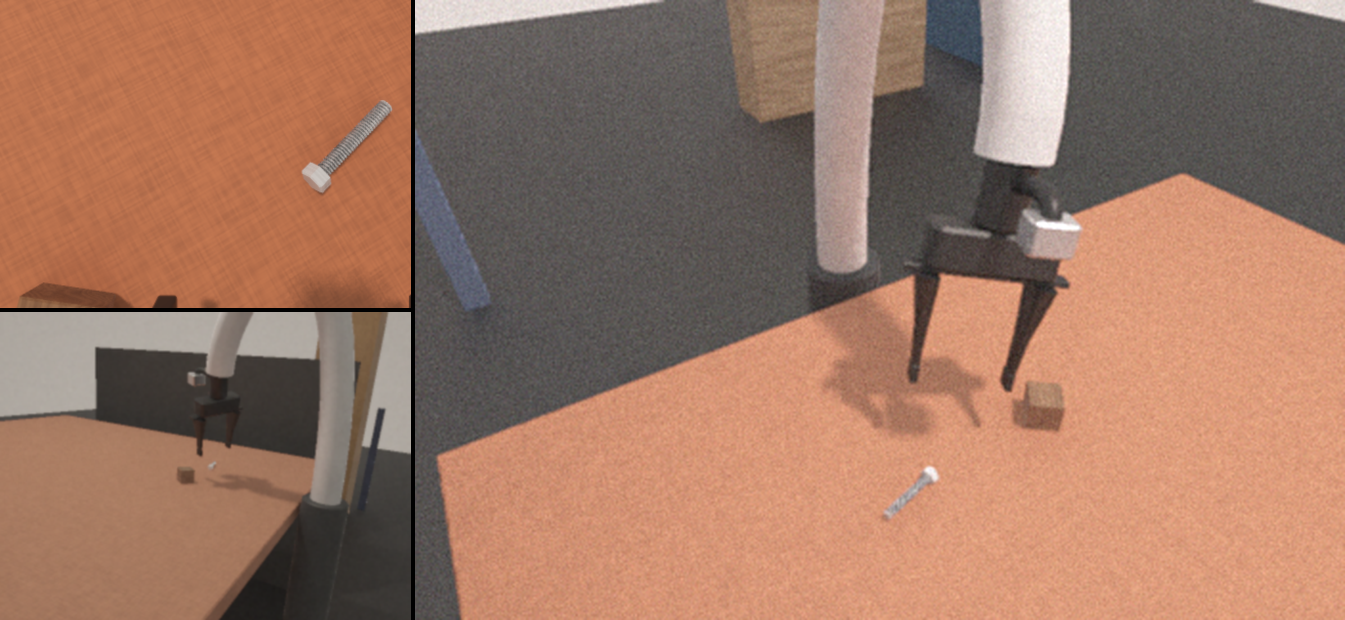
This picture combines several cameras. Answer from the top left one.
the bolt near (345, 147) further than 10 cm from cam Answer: yes
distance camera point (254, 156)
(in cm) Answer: Looks like 21.6 cm.
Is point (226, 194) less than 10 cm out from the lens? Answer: no
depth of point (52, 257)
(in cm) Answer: I'd say 20.6 cm.
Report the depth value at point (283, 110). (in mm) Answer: Around 220 mm.
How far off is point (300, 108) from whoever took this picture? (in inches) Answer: That's 8.7 in.
